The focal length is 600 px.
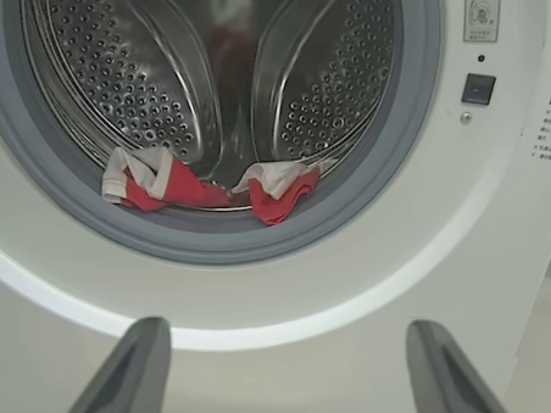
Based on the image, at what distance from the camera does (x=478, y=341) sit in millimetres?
514

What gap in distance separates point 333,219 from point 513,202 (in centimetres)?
14.2

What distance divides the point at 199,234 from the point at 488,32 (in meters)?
0.265

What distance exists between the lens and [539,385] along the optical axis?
0.864 m

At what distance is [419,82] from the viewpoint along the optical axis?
17.36 inches

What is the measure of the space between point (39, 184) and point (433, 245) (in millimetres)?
317

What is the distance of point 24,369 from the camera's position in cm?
51.7

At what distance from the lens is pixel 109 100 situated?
55.6 centimetres

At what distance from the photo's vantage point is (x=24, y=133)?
459 millimetres

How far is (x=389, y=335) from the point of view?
510mm

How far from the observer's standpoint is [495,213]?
466 millimetres

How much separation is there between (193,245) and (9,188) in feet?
0.486

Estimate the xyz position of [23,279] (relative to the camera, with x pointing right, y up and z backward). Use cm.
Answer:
(-20.6, -6.1, -49.5)

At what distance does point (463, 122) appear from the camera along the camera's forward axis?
0.455 m

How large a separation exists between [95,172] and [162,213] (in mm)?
64

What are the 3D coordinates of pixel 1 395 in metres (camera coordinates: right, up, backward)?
(-0.246, -0.170, -0.528)

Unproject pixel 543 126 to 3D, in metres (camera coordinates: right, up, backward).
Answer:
(0.196, 0.058, -0.437)
